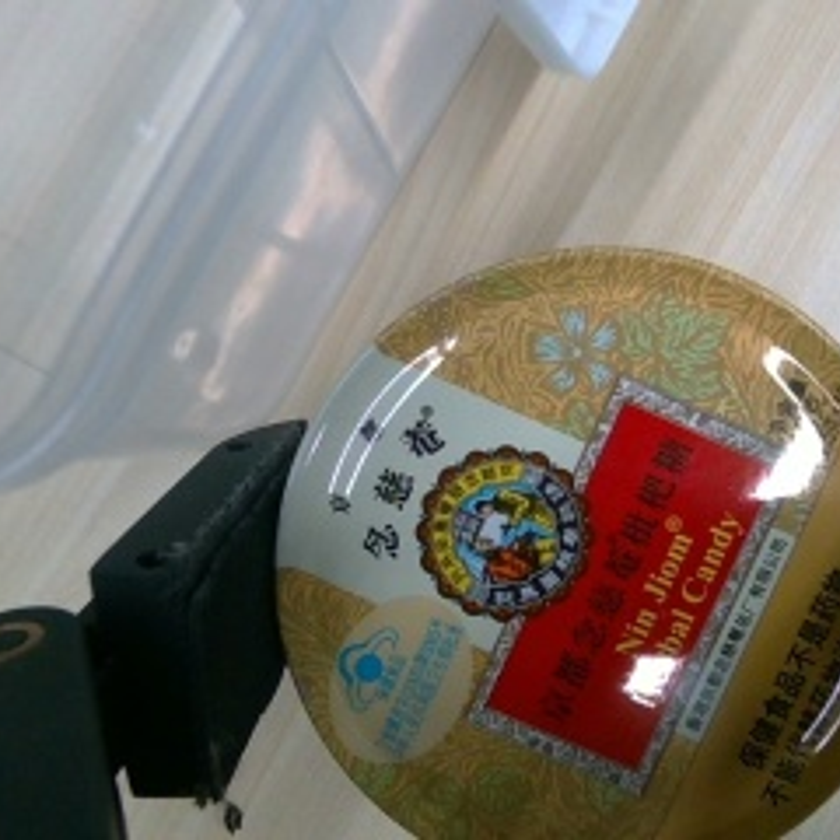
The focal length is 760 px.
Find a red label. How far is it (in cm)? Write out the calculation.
Position in the image: (603, 649)
Opposite edges: (566, 740), (702, 436)
Span in the image = sqrt((702 - 566)^2 + (740 - 436)^2) = 333 px
Physical span ≈ 3.4 cm
Distance = focal length * physical span / span in the image = 760 * 3.4 / 333 = 7.8 cm
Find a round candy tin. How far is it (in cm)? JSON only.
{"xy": [603, 547], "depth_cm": 7.8}
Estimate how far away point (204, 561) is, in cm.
6.9
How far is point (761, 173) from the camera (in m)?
0.206
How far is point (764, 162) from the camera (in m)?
0.206
